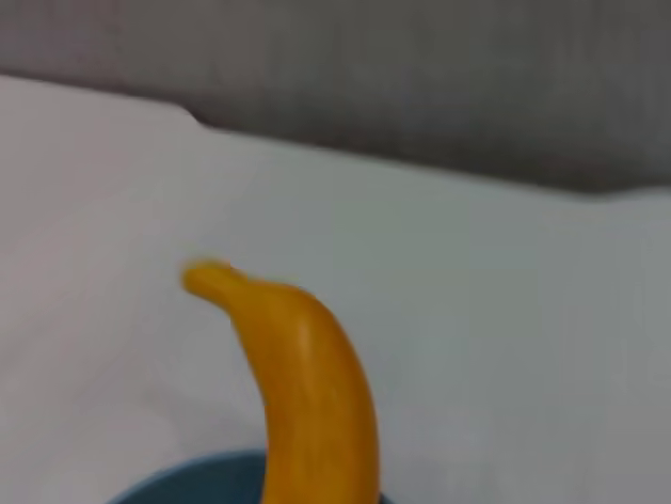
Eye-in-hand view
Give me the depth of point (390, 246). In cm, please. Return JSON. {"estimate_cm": 42.7}
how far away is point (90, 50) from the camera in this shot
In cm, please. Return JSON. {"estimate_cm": 62.1}
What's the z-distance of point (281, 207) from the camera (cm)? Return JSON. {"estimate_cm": 47.0}
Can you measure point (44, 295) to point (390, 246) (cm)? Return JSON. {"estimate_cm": 22.7}
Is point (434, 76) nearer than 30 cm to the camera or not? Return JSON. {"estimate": false}
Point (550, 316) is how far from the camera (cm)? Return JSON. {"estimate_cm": 37.0}
